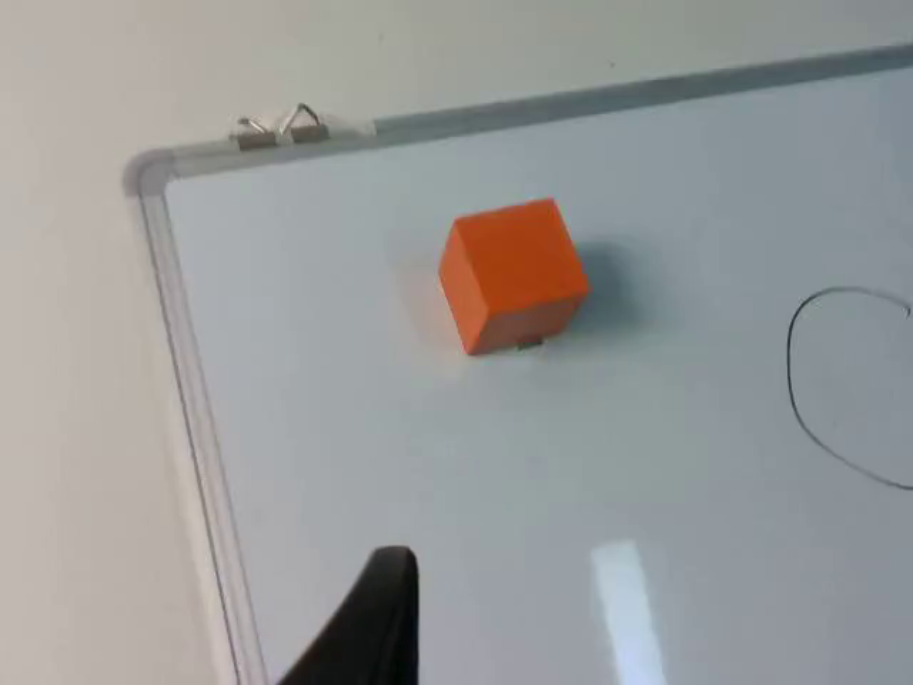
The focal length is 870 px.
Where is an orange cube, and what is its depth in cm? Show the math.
Pixel: (514, 274)
Edge pixels: (497, 209), (528, 344)
Span in pixels = √((528 − 497)² + (344 − 209)²) = 139 px
Actual span ≈ 6.8 cm
Distance = focal length × actual span ÷ span in pixels = 870 × 6.8 ÷ 139 = 42.6 cm
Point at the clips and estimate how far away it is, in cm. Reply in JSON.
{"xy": [283, 129], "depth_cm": 46.5}
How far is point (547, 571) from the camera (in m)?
0.388
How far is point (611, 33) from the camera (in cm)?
54.4
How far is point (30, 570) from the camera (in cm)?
35.2
